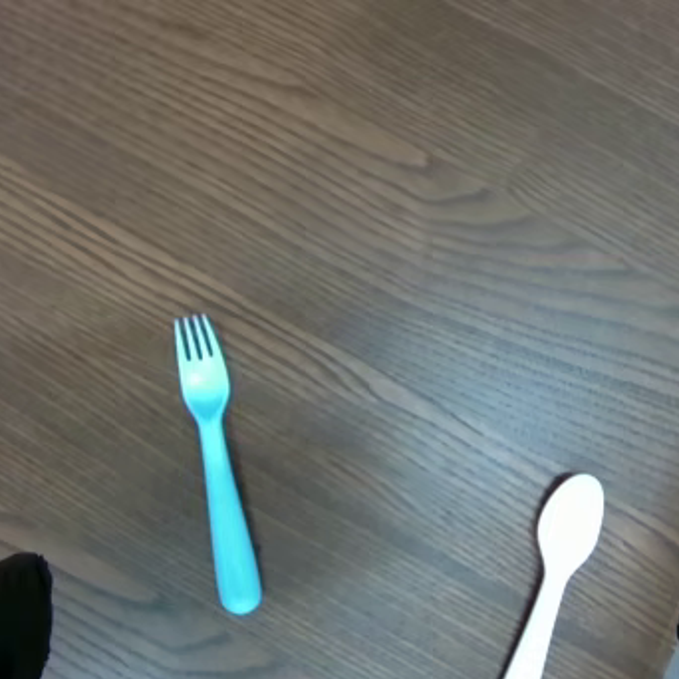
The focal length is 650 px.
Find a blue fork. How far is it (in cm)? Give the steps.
Pixel: (199, 356)
Opposite edges: (194, 316), (240, 614)
Apparent size = sqrt((240 - 194)^2 + (614 - 316)^2) = 302 px
Physical size ≈ 15.9 cm
Distance = focal length * physical size / apparent size = 650 * 15.9 / 302 = 34.2 cm
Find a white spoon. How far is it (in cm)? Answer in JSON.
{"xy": [570, 523], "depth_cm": 34.7}
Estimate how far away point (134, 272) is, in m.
0.355
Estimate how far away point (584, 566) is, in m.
0.353
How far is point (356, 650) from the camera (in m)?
0.345
